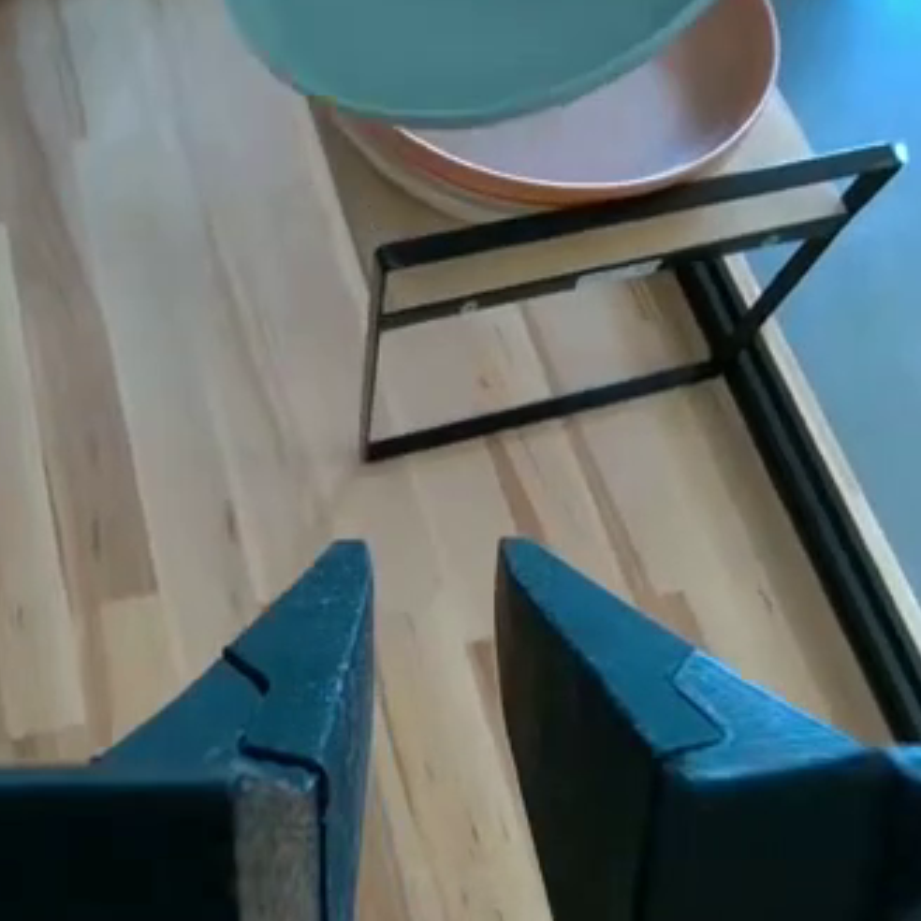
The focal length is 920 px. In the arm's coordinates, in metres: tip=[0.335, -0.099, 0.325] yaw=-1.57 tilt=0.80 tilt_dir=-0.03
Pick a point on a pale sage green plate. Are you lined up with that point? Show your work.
Pale sage green plate: at (433, 18)
Spot straight below the gripper: (355, 779)
Offset right in the image ~ 0.019 m
Offset up in the image ~ 0.221 m
Image right, in the arm's axes = (cos(yaw), sin(yaw)) = (cos(-1.57), sin(-1.57)) = (0.001, -1.000)
Image up, in the arm's axes = (-sin(yaw), cos(yaw)) = (1.000, 0.001)
Move = offset right * image right + offset up * image up = 0.019 * (0.001, -1.000) + 0.221 * (1.000, 0.001) = (0.221, -0.019) m
Goal = tip + move = (0.335, -0.099) + (0.221, -0.019) = (0.556, -0.118) m
Length of the move = sqrt(0.221**2 + (-0.019)**2) = 0.222 m
Lined up (within 0.02 m)? 0.222 >= 0.02, so no
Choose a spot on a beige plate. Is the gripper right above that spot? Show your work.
Beige plate: at (638, 136)
Spot straight below the gripper: (355, 779)
Offset right in the image ~ 0.111 m
Offset up in the image ~ 0.236 m
Image right, in the arm's axes = (cos(yaw), sin(yaw)) = (cos(-1.57), sin(-1.57)) = (0.001, -1.000)
Image up, in the arm's axes = (-sin(yaw), cos(yaw)) = (1.000, 0.001)
Move = offset right * image right + offset up * image up = 0.111 * (0.001, -1.000) + 0.236 * (1.000, 0.001) = (0.236, -0.111) m
Goal = tip + move = (0.335, -0.099) + (0.236, -0.111) = (0.571, -0.210) m
Length of the move = sqrt(0.236**2 + (-0.111)**2) = 0.261 m
Lined up (within 0.02 m)? 0.261 >= 0.02, so no
